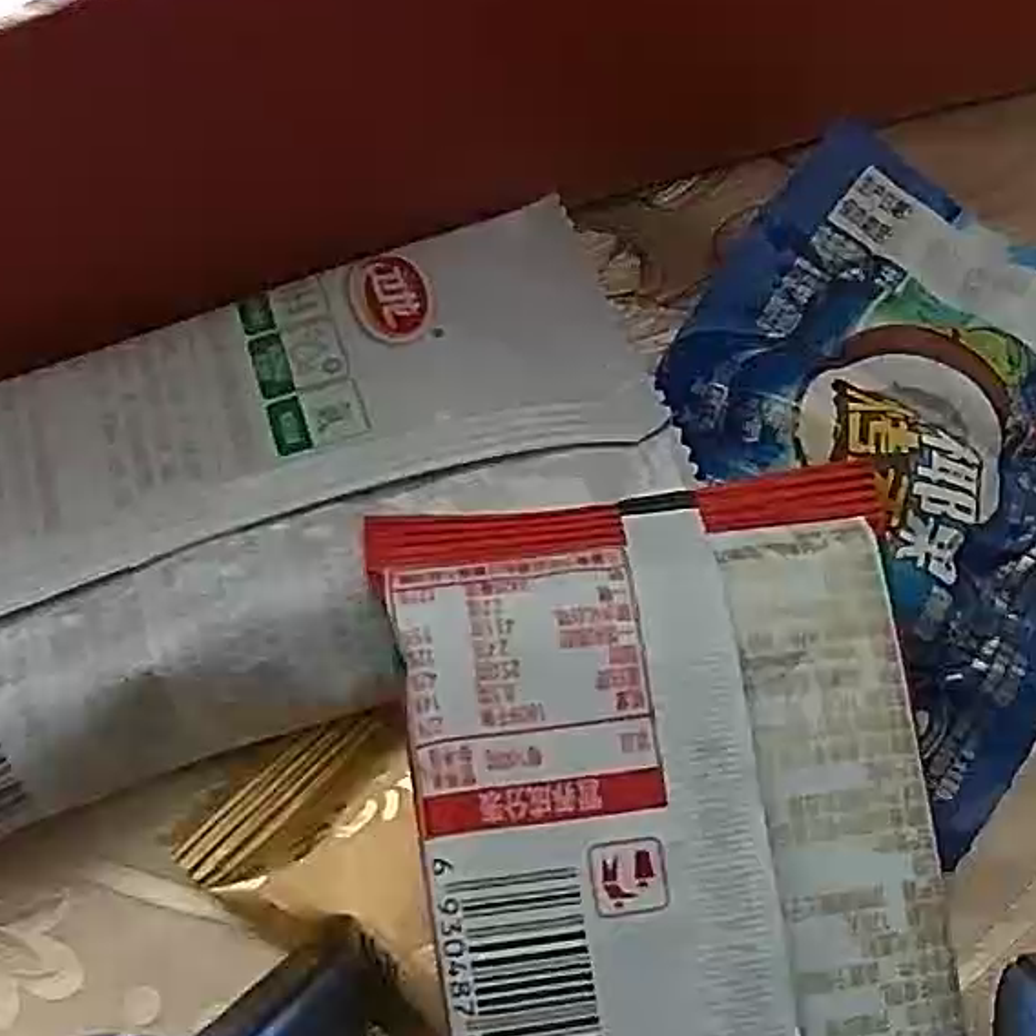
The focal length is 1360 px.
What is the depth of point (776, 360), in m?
0.17
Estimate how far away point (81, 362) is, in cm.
16.5
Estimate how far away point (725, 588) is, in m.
0.15
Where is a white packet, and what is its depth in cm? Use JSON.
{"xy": [84, 582], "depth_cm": 14.9}
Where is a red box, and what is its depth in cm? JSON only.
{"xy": [622, 6], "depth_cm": 15.7}
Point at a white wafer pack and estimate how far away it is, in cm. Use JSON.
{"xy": [672, 812], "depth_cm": 14.2}
